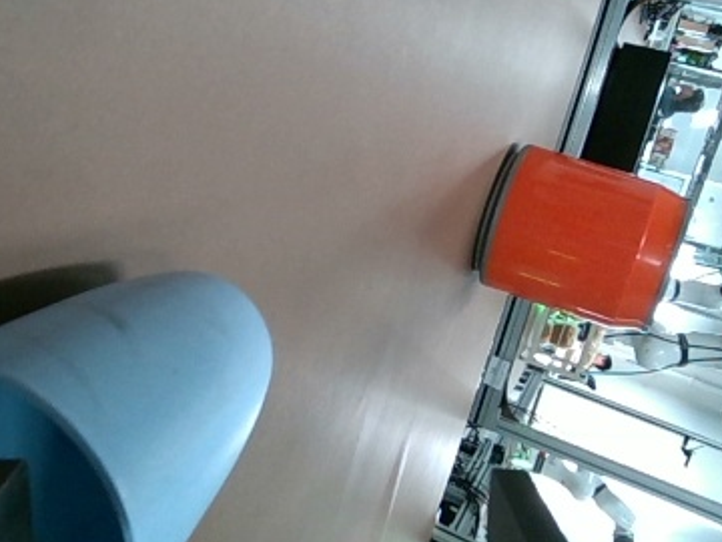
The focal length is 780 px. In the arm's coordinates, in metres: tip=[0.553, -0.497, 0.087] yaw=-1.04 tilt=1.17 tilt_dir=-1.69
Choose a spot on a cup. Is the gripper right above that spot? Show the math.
Cup: at (93, 418)
Spot straight below the gripper: (147, 454)
Error right in the image ≈ -0.004 m
Error up in the image ≈ 0.013 m
Image right, in the arm's axes = (cos(yaw), sin(yaw)) = (cos(-1.04), sin(-1.04)) = (0.506, -0.862)
Image up, in the arm's axes = (-sin(yaw), cos(yaw)) = (0.862, 0.506)
Move = error right * image right + error up * image up = -0.004 * (0.506, -0.862) + 0.013 * (0.862, 0.506) = (0.009, 0.010) m
Target = tip + move = (0.553, -0.497) + (0.009, 0.010) = (0.562, -0.487) m
Length of the move = sqrt(0.009^2 + 0.010^2) = 0.013 m
Lined up (within 0.02 m)? 0.013 < 0.02, so yes
